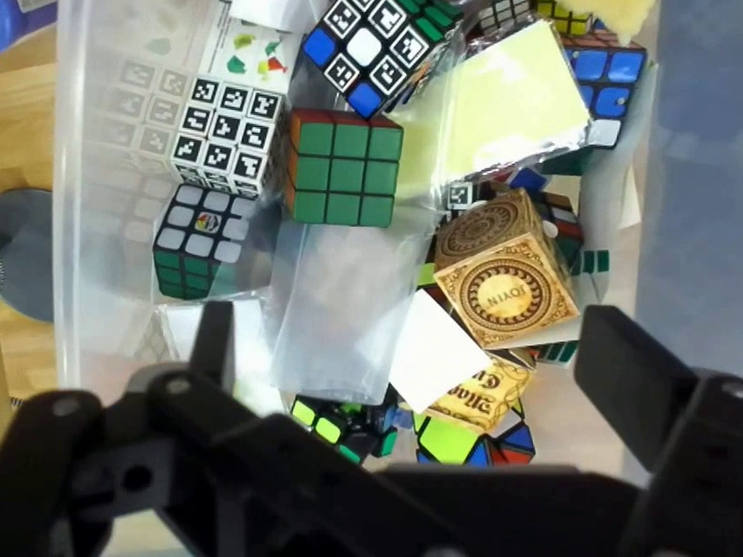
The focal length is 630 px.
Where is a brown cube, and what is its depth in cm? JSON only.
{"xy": [502, 273], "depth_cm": 33.7}
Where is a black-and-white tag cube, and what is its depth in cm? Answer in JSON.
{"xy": [263, 100], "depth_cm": 36.8}
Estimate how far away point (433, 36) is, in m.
0.312
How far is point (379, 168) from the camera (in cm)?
33.9
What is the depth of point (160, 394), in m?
0.112
